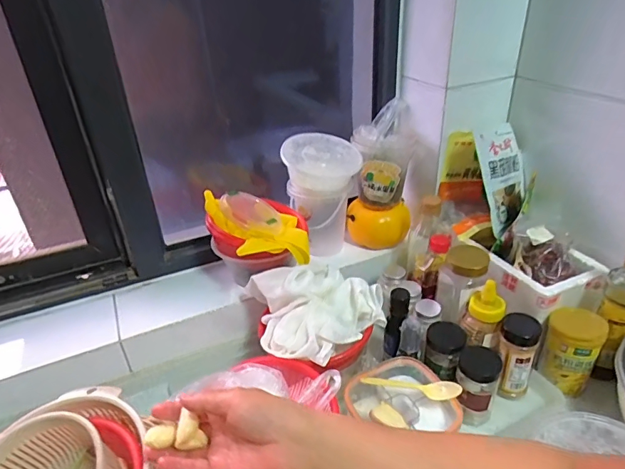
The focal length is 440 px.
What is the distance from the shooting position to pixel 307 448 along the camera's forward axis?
33.3cm

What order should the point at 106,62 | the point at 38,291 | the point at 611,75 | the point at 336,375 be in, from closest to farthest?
the point at 336,375
the point at 106,62
the point at 38,291
the point at 611,75

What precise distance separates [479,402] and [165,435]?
1.467 feet

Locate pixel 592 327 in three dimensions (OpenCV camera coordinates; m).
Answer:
(0.412, 0.137, 0.649)

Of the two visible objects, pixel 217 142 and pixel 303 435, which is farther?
pixel 217 142

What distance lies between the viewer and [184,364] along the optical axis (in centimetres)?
76.7

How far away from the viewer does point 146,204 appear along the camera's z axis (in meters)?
0.776

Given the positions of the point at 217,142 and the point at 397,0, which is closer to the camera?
the point at 397,0

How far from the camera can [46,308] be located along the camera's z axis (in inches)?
29.68

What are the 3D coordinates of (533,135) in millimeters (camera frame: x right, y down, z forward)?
(393, -177, 784)

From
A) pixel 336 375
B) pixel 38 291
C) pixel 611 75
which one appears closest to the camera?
pixel 336 375

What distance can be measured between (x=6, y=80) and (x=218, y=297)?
1.515ft

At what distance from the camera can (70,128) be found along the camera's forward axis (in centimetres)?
69.9

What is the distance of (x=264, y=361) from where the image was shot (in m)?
0.628

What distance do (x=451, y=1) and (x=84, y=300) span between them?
777mm

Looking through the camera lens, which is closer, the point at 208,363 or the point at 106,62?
the point at 106,62

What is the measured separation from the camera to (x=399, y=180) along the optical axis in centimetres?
83.6

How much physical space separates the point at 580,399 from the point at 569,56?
24.28 inches

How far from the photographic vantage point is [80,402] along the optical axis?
481 millimetres

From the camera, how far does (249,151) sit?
3.792ft

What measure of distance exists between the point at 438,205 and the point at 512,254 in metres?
0.145

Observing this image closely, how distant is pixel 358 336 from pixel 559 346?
30.3 centimetres

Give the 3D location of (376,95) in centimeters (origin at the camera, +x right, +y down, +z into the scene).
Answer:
(13.0, -28.1, 89.4)
